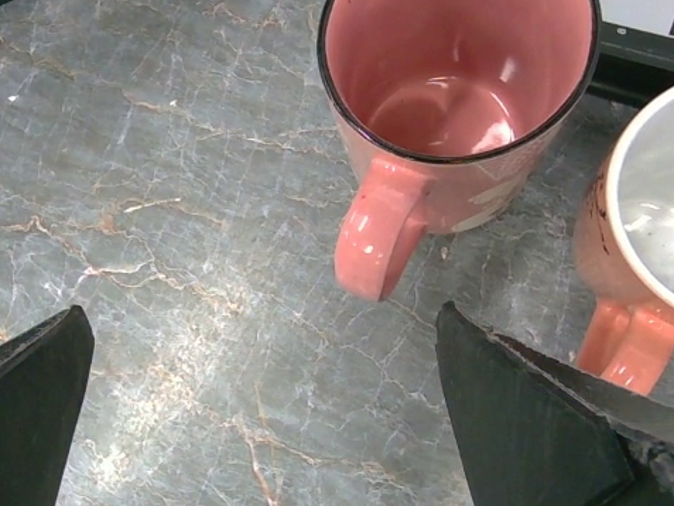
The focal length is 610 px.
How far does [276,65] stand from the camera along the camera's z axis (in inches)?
13.06

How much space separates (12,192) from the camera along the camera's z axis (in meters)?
0.339

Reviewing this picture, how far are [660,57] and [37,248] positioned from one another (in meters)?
0.320

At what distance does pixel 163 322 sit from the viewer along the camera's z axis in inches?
12.38

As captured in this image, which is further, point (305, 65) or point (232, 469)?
point (305, 65)

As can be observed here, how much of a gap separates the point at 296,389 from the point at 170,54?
7.88 inches

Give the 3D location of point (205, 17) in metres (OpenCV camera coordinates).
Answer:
(-0.075, -0.135, 0.343)

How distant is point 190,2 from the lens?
345 millimetres

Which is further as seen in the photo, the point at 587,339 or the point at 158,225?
the point at 158,225

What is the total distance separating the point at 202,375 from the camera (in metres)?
0.307

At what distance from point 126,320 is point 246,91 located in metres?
0.140

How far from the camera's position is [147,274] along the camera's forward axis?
320 millimetres

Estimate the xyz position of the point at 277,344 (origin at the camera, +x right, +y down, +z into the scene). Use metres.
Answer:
(-0.030, 0.046, 0.305)

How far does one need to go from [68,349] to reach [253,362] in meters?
0.184

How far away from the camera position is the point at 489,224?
0.303 meters

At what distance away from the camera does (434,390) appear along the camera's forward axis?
0.293 meters

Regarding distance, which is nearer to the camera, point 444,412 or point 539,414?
point 539,414

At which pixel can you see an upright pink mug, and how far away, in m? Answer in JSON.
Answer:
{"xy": [450, 67], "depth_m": 0.296}
